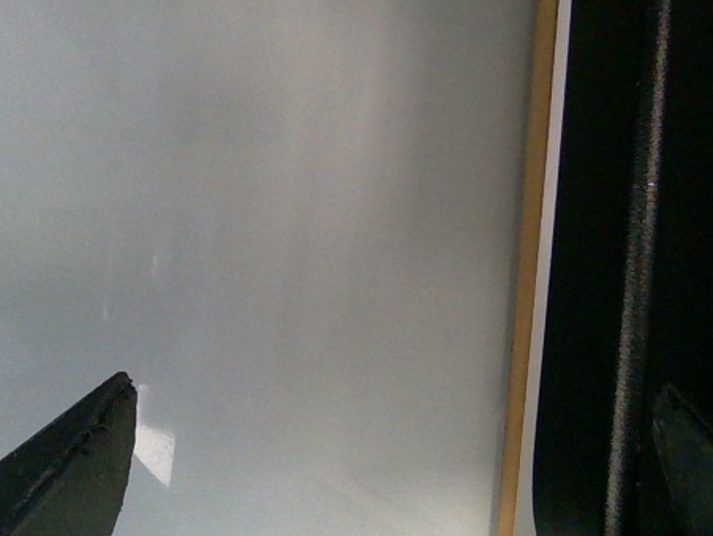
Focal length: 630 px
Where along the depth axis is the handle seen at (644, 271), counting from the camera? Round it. 3in
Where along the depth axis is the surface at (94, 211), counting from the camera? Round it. 7in
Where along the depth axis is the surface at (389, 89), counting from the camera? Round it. 10in
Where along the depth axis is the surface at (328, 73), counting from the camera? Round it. 9in
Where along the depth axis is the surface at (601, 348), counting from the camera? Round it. 4in
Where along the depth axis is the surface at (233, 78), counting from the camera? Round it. 8in
